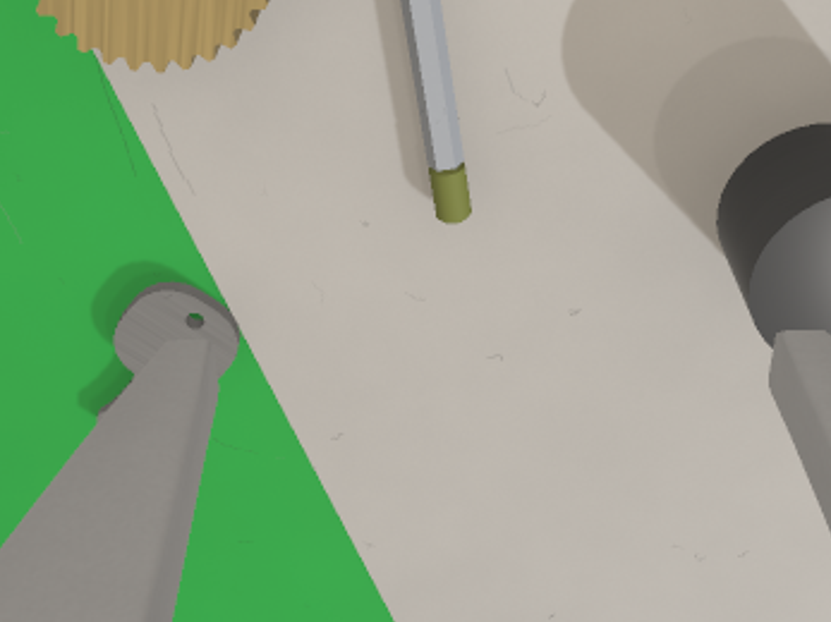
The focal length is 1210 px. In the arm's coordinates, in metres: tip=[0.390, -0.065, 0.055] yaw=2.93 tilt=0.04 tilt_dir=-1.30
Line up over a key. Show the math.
Key: pixel (173, 319)
Where the gripper would land: (471, 105)
Offset right in the image ≈ -0.063 m
Offset up in the image ≈ -0.046 m
Image right, in the arm's axes = (cos(yaw), sin(yaw)) = (cos(2.93), sin(2.93)) = (-0.978, 0.210)
Image up, in the arm's axes = (-sin(yaw), cos(yaw)) = (-0.210, -0.978)
Move = offset right * image right + offset up * image up = -0.063 * (-0.978, 0.210) + (-0.046) * (-0.210, -0.978) = (0.071, 0.032) m
Target = tip + move = (0.390, -0.065) + (0.071, 0.032) = (0.461, -0.033) m
Distance to move = sqrt(0.071^2 + 0.032^2) = 0.078 m
Lined up before moving (within 0.02 m)? 0.078 >= 0.02, so no
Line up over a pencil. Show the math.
Pencil: pixel (422, 17)
Where the gripper would land: (471, 105)
Offset right in the image ≈ -0.009 m
Offset up in the image ≈ 0.019 m
Image right, in the arm's axes = (cos(yaw), sin(yaw)) = (cos(2.93), sin(2.93)) = (-0.978, 0.210)
Image up, in the arm's axes = (-sin(yaw), cos(yaw)) = (-0.210, -0.978)
Move = offset right * image right + offset up * image up = -0.009 * (-0.978, 0.210) + 0.019 * (-0.210, -0.978) = (0.005, -0.020) m
Target = tip + move = (0.390, -0.065) + (0.005, -0.020) = (0.395, -0.085) m
Distance to move = sqrt(0.005^2 + (-0.020)^2) = 0.021 m
Lined up before moving (within 0.02 m)? 0.021 >= 0.02, so no
